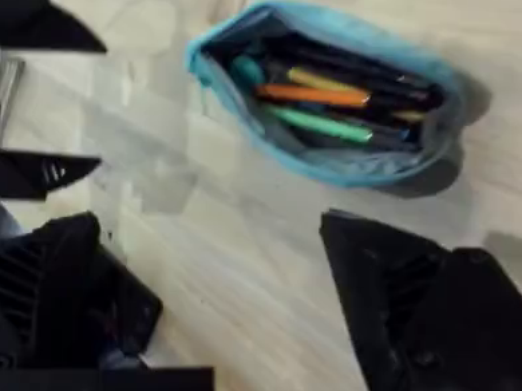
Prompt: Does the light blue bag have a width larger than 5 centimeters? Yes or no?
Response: Yes.

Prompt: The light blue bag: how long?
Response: Somewhere around 19.1 centimeters.

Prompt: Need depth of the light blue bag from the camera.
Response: The depth is 32.4 centimeters.

